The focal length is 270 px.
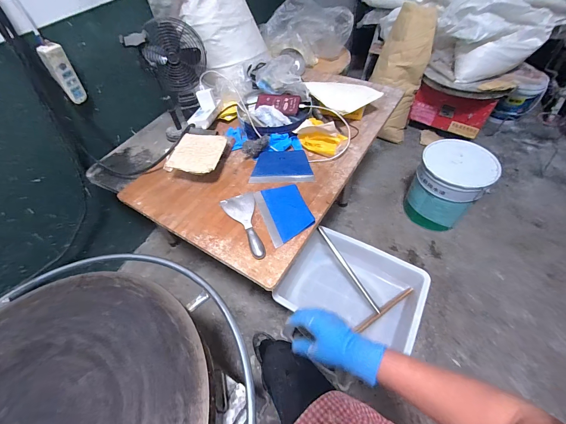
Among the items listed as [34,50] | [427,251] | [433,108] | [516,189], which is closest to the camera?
[34,50]

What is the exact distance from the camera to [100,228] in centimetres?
107.7

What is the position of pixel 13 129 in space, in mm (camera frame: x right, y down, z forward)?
(-731, -224, 729)

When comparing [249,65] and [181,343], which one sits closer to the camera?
[181,343]

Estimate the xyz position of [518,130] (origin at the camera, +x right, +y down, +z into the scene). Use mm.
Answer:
(1552, -541, 1770)

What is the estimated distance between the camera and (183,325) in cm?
53.6

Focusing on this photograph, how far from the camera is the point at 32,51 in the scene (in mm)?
701

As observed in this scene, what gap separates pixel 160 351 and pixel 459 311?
3.548 feet

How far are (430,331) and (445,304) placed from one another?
131 mm

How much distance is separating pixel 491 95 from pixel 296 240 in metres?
1.508

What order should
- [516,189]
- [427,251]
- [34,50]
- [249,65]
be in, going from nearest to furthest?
[34,50], [249,65], [427,251], [516,189]

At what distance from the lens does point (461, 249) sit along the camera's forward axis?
1243 millimetres

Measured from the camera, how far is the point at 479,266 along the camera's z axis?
1183mm

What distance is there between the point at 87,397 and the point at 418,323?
0.703 m

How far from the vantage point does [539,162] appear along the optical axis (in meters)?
1.564

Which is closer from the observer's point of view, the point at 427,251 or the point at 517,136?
the point at 427,251

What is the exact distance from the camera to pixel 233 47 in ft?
3.350

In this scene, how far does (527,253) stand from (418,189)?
0.546 meters

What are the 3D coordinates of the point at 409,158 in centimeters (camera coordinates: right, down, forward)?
(79.0, -33.4, 167.2)

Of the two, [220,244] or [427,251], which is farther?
[427,251]

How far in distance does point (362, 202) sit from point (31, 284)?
1321mm

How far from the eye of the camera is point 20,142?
0.752 meters

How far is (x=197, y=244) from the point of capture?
678 millimetres
